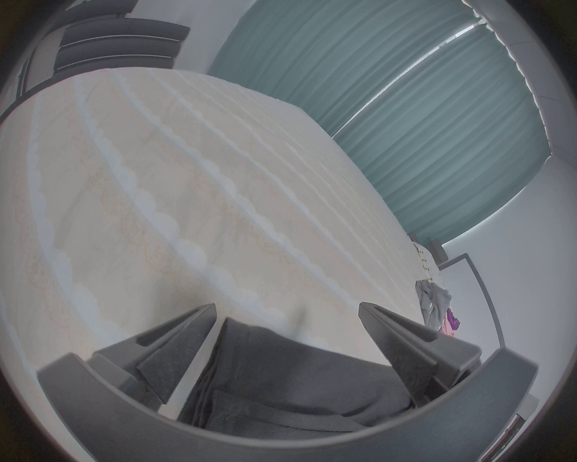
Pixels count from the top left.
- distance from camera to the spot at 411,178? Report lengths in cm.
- 117.2 cm.
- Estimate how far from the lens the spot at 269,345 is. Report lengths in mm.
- 102 mm.
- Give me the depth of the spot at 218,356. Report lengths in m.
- 0.079 m.
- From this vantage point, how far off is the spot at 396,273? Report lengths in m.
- 0.398 m.
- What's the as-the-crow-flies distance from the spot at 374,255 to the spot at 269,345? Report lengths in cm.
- 32.0 cm.
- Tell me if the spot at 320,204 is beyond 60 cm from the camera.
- No.
